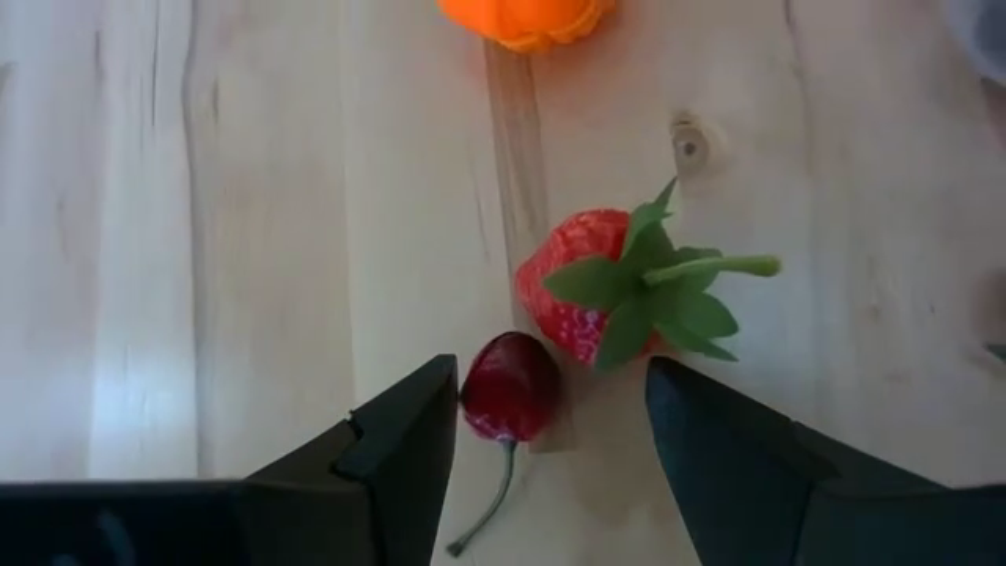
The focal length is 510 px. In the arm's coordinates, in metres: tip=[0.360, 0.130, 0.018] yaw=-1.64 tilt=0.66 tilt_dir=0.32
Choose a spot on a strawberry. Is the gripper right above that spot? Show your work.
Strawberry: pixel (613, 296)
Where the gripper would land: (555, 377)
Error right in the image: about 0.015 m
Error up in the image: about 0.013 m
Image right, in the arm's axes = (cos(yaw), sin(yaw)) = (cos(-1.64), sin(-1.64)) = (-0.069, -0.998)
Image up, in the arm's axes = (-sin(yaw), cos(yaw)) = (0.998, -0.069)
Move = error right * image right + error up * image up = 0.015 * (-0.069, -0.998) + 0.013 * (0.998, -0.069) = (0.012, -0.016) m
Goal = tip + move = (0.360, 0.130) + (0.012, -0.016) = (0.372, 0.114) m
Distance to move = sqrt(0.012^2 + (-0.016)^2) = 0.02000 m
Lined up (within 0.02 m)? 0.02000 >= 0.02, so no
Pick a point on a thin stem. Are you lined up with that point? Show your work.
Thin stem: pixel (462, 541)
Where the gripper would land: (555, 377)
Error right in the image: about -0.026 m
Error up in the image: about -0.037 m
Image right, in the arm's axes = (cos(yaw), sin(yaw)) = (cos(-1.64), sin(-1.64)) = (-0.069, -0.998)
Image up, in the arm's axes = (-sin(yaw), cos(yaw)) = (0.998, -0.069)
Move = error right * image right + error up * image up = -0.026 * (-0.069, -0.998) + (-0.037) * (0.998, -0.069) = (-0.035, 0.029) m
Goal = tip + move = (0.360, 0.130) + (-0.035, 0.029) = (0.325, 0.159) m
Distance to move = sqrt((-0.035)^2 + 0.029^2) = 0.045 m
Lined up (within 0.02 m)? 0.045 >= 0.02, so no
